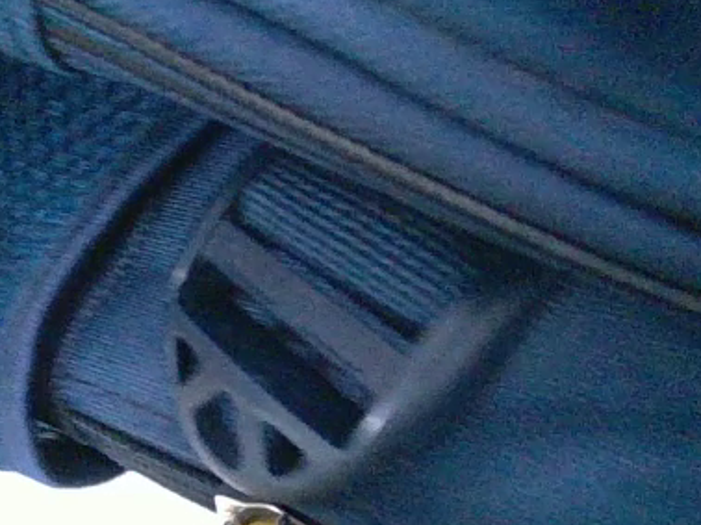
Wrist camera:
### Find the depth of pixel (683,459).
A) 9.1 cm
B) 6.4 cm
B

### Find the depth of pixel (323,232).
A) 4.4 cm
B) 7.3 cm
B

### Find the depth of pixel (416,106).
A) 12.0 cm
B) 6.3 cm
B

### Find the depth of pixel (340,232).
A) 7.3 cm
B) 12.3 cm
A

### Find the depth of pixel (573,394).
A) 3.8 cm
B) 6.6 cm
B

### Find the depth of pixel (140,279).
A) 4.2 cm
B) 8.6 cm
B

